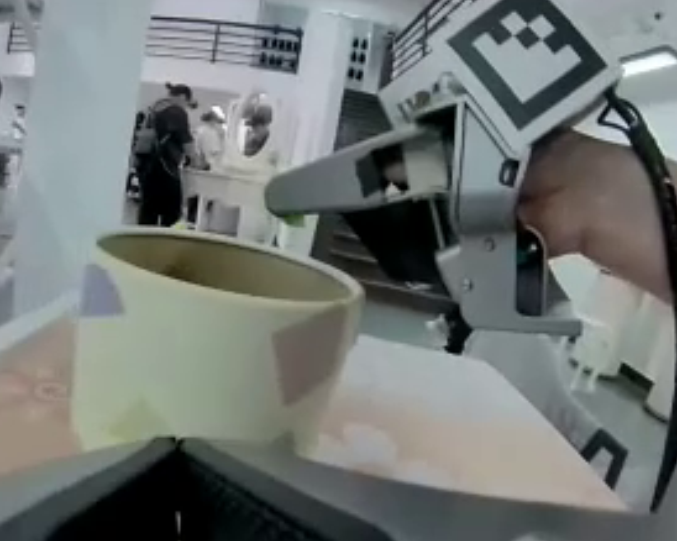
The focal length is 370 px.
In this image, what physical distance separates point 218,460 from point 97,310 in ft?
0.370

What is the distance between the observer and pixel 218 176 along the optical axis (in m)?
2.833

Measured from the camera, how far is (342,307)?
0.188 m

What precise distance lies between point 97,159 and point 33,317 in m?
0.507

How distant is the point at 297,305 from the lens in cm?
16.6

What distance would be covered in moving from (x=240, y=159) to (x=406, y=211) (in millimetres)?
3197

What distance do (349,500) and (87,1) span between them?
3.438ft

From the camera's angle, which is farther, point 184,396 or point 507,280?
point 507,280

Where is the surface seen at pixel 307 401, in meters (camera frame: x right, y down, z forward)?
(-0.013, 0.066, 0.188)

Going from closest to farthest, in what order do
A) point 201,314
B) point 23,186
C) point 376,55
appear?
point 201,314 → point 23,186 → point 376,55

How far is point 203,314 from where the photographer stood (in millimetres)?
149

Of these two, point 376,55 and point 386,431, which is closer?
point 386,431

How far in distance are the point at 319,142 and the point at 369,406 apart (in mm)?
2556

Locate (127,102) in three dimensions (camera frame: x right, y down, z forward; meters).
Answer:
(-0.532, -0.468, 0.835)

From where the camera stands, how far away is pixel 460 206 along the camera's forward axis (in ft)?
0.578

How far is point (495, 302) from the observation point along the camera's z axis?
0.200 metres

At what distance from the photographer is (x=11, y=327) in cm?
33.7

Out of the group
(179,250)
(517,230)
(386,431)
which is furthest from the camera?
(386,431)

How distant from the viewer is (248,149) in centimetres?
328.0

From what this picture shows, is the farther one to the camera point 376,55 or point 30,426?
point 376,55

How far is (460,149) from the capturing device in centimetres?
17.2

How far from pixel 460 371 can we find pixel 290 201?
1.954ft

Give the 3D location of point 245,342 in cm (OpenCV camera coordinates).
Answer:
(-3.8, 3.1, 15.6)
